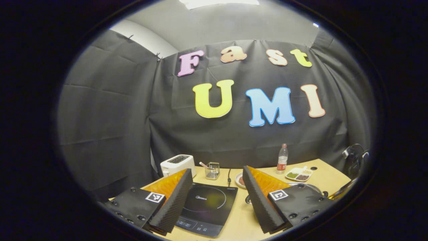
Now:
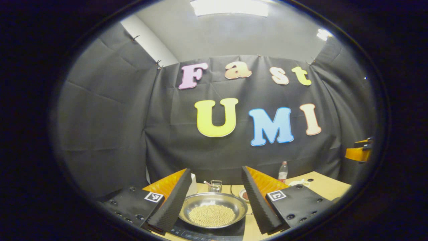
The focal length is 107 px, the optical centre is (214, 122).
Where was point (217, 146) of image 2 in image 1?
[215, 127]
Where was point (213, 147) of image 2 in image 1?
[212, 128]
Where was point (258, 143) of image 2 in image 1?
[256, 124]
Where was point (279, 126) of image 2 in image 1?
[279, 106]
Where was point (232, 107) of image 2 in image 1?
[228, 88]
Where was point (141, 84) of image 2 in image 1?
[142, 76]
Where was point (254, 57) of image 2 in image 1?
[250, 41]
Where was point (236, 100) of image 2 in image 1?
[231, 81]
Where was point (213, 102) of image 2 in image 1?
[210, 85]
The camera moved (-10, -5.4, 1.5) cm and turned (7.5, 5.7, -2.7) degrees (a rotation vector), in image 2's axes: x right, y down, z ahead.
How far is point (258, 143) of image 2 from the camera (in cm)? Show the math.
In image 1: (256, 124)
Lens distortion: too large to triangulate
Depth by eye ≈ 74.6 cm
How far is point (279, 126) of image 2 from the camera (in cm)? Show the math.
In image 1: (279, 106)
Lens distortion: too large to triangulate
Depth by eye ≈ 73.8 cm
